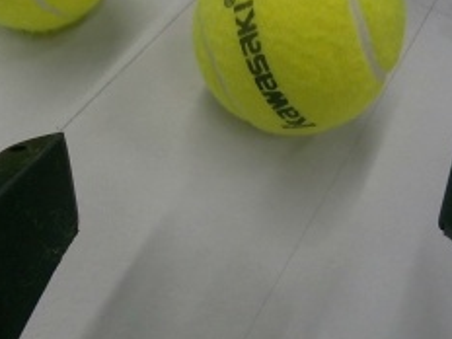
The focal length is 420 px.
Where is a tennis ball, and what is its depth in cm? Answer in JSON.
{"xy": [299, 20], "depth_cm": 11.0}
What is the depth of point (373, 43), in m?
0.116
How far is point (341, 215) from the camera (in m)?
0.145
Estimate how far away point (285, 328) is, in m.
0.126
